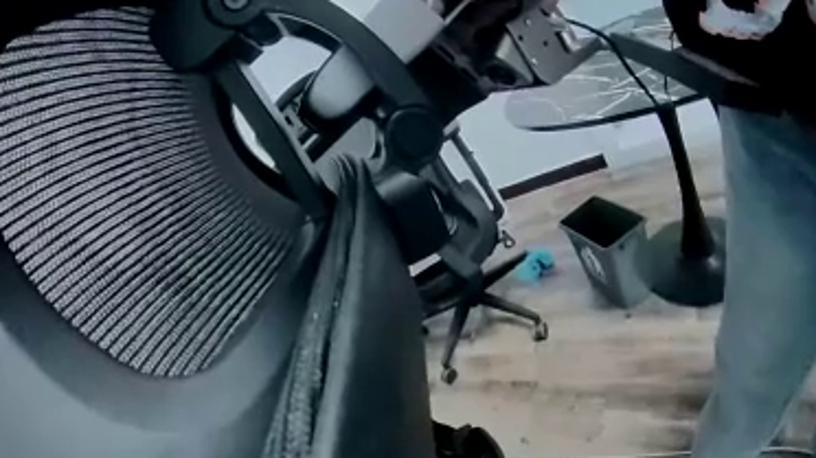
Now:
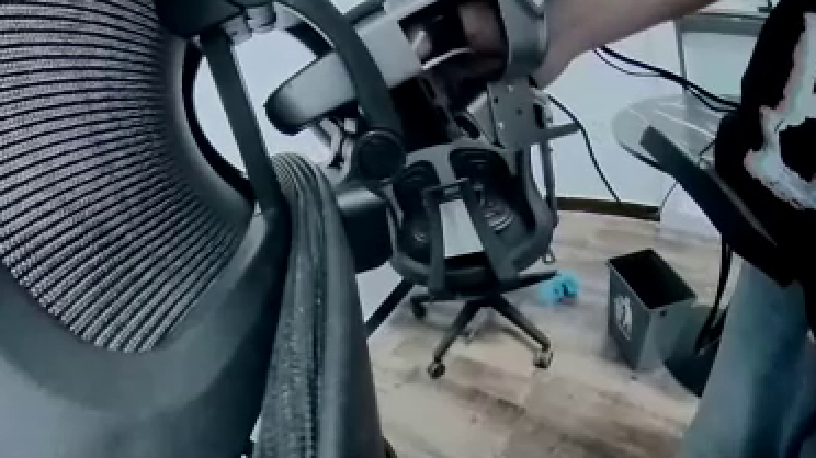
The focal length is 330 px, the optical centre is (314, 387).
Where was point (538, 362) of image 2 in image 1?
[536, 336]
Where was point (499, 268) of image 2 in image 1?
[460, 269]
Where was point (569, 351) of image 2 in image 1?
[562, 316]
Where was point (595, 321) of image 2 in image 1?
[579, 279]
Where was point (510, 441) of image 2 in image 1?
[532, 415]
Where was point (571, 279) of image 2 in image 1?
[543, 252]
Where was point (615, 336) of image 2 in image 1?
[597, 286]
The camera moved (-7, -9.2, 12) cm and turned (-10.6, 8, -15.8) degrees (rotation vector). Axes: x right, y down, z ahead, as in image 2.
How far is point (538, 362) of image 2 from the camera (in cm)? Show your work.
Match in image 1: (536, 336)
Lens distortion: too large to triangulate
Estimated depth: about 99.9 cm
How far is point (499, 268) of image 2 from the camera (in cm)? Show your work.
Match in image 1: (460, 269)
Lens distortion: too large to triangulate
Estimated depth: about 77.3 cm
